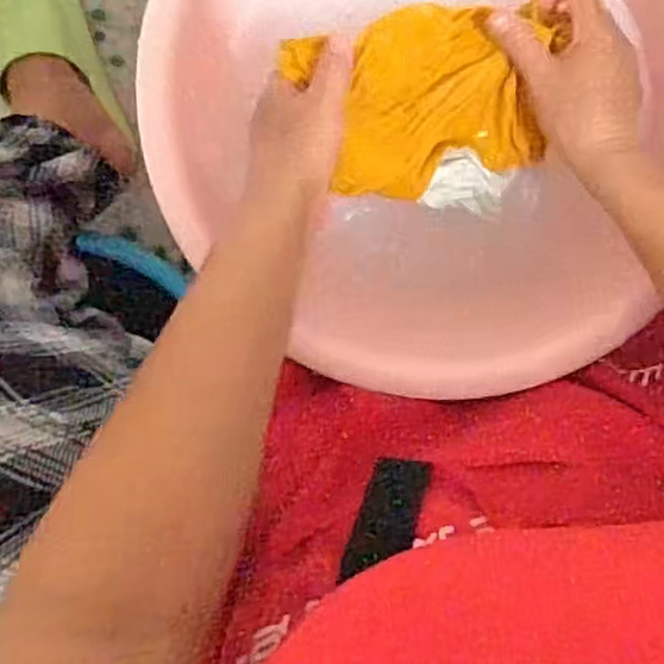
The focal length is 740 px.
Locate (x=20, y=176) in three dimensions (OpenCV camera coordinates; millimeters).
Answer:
(-222, -118, 564)

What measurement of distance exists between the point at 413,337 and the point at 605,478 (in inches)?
8.81

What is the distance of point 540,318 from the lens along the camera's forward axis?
0.558m

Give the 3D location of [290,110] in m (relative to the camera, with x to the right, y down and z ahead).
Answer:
(-0.022, -0.134, 0.433)

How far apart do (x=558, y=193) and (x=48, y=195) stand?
1.254ft

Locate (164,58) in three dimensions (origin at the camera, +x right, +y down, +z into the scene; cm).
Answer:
(-10.6, -18.0, 47.8)

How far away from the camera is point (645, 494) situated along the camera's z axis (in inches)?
14.41

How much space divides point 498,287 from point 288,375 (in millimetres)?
185

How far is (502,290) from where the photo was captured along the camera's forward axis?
0.565 meters

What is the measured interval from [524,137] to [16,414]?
35.7 cm

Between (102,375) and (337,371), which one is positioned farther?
(337,371)

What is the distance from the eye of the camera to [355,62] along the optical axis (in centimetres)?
45.1

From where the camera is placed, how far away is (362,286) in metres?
0.577

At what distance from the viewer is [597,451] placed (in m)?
0.406

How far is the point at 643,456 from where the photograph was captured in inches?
15.42

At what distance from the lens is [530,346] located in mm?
565

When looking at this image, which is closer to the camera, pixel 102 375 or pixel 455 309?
pixel 102 375

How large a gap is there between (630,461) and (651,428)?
28mm

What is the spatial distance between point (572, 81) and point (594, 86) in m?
0.014

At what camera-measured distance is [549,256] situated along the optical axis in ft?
1.788
